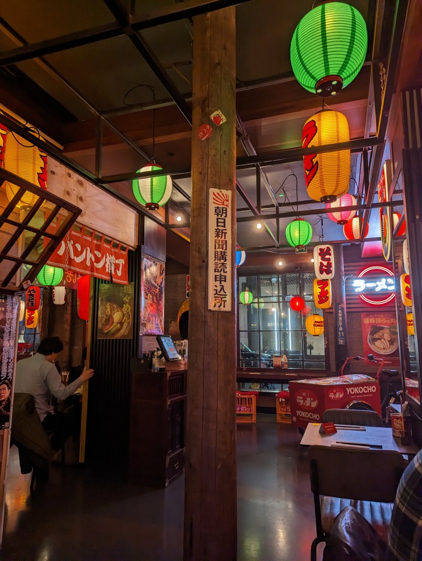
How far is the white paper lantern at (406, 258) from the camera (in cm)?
356.0
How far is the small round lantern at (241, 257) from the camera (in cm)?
828.9
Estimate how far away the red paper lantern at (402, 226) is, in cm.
418.4
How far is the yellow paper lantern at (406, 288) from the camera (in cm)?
396.1
